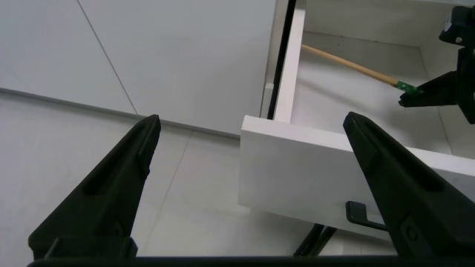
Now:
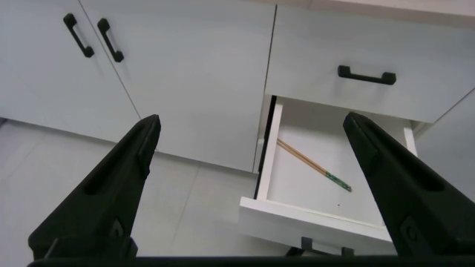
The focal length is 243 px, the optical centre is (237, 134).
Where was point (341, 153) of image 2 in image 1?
[385, 95]
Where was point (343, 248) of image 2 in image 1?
hidden
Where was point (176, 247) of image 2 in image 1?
[157, 235]
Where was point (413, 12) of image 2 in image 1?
out of view
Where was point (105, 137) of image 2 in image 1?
[73, 98]
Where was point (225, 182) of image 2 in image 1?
[222, 157]
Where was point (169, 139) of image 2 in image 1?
[150, 93]
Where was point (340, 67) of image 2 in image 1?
out of view
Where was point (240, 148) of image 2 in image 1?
[241, 99]
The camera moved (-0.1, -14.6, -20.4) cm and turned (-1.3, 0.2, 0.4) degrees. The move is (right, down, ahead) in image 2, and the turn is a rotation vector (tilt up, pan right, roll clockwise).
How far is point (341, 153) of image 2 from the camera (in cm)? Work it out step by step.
Same point in image 1: (385, 95)
Lens distortion: small
Corrected for the turn = (385, 95) rotated by (1.3, -0.2, -0.4) degrees = (384, 88)
Shift in y = 88 - 153 = -65 px
Pixels from centre = 88 - 134 = -46 px
Depth = (focal length × move down - pixels from centre × move ahead) / shift = (243 × (-14.6) - (-46) × (-20.4)) / (-65) = (-3547.8 - 938.4) / (-65) = -4486.2 / (-65) = 69.0 cm
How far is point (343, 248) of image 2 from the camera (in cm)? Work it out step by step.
Same point in image 1: hidden, so can't triangulate
Estimated depth ≈ 46.9 cm
